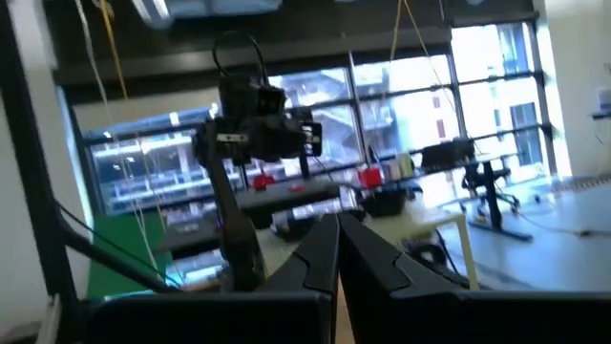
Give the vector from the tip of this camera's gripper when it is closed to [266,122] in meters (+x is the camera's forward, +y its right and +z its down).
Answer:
(0.323, -0.073, -0.088)

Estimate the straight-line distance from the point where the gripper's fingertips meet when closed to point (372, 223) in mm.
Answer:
435

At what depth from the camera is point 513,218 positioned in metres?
3.375

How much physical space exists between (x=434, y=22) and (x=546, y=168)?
250.5 cm

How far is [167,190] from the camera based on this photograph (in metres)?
3.325

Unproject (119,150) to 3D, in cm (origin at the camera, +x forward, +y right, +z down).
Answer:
(326.7, -204.7, -23.4)

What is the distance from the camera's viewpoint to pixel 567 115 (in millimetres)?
3963

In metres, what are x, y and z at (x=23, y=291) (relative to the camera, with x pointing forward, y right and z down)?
(2.461, -2.322, 0.960)

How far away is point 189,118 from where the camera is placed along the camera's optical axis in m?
3.330

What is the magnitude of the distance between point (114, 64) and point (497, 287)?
3.992 m

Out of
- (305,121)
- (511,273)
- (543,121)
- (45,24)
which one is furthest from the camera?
(543,121)

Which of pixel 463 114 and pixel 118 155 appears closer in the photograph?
pixel 118 155

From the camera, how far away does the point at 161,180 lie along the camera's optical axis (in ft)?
10.898

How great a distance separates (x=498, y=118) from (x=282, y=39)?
117.05 inches

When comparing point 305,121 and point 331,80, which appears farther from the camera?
point 331,80

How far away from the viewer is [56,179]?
3030 millimetres

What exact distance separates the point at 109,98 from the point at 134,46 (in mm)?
606

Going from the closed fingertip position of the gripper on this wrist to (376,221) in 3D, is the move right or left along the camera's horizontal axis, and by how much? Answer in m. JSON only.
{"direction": "right", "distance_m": 0.101}

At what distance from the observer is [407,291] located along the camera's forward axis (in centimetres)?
5.6

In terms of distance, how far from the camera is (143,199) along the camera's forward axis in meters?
3.314

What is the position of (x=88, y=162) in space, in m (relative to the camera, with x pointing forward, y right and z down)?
(3.216, -2.352, -0.101)

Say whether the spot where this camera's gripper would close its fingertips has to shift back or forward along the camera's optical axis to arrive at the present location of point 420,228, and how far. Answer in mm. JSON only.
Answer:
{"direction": "forward", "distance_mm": 358}

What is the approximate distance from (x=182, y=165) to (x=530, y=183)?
4439 mm

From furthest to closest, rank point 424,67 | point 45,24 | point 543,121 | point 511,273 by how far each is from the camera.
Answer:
point 543,121, point 424,67, point 45,24, point 511,273

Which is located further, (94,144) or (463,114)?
(463,114)

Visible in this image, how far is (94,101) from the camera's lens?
10.449 feet

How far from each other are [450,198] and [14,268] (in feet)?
13.589
